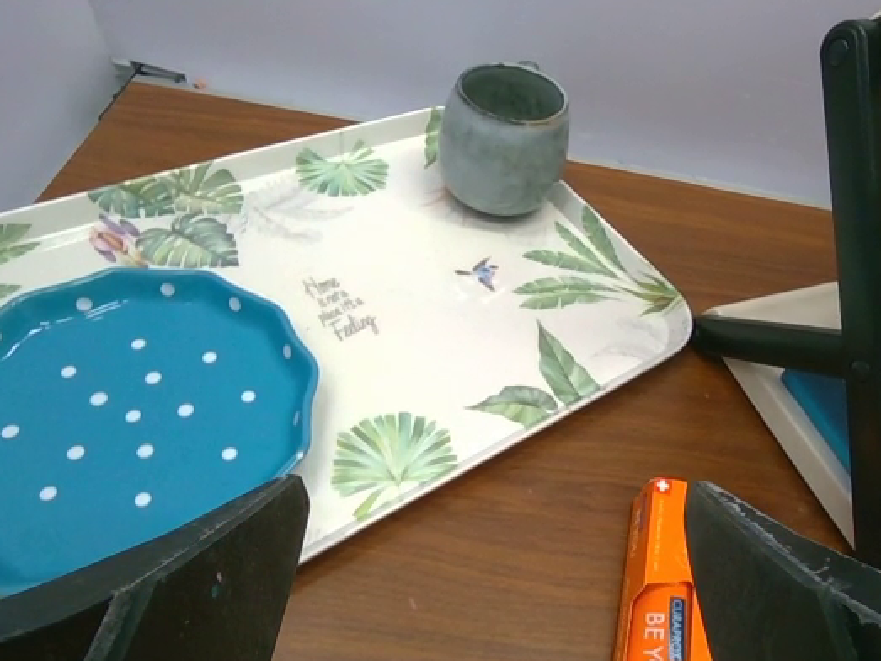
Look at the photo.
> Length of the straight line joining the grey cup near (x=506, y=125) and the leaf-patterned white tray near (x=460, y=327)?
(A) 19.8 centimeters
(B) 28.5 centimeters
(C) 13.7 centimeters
C
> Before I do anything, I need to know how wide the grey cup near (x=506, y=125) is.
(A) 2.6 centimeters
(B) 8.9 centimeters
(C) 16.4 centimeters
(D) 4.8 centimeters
B
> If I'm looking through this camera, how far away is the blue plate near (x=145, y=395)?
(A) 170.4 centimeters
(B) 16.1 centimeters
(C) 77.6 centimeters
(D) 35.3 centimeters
D
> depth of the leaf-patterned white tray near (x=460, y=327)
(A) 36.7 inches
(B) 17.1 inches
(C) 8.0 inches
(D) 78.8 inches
B
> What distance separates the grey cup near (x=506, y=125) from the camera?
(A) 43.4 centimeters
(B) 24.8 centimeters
A
